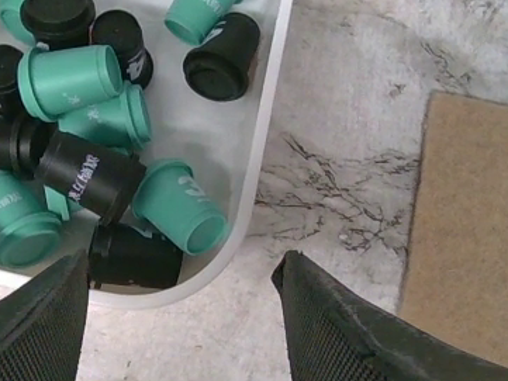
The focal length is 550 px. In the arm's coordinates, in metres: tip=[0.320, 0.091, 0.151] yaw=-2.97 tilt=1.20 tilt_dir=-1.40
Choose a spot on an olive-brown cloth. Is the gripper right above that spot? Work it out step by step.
Olive-brown cloth: at (504, 277)
Spot straight below the gripper: (183, 326)
Gap right in the picture ≈ 0.167 m
Gap up in the picture ≈ 0.024 m
Picture right, in the arm's axes = (cos(yaw), sin(yaw)) = (cos(-2.97), sin(-2.97)) = (-0.985, -0.171)
Picture up, in the arm's axes = (-sin(yaw), cos(yaw)) = (0.171, -0.985)
Move = gap right × picture right + gap up × picture up = 0.167 × (-0.985, -0.171) + 0.024 × (0.171, -0.985) = (-0.160, -0.052) m
Target = tip + move = (0.320, 0.091) + (-0.160, -0.052) = (0.160, 0.039) m
Distance to move = √((-0.160)² + (-0.052)²) = 0.168 m
Lined up (within 0.02 m)? 0.168 ≥ 0.02, so no
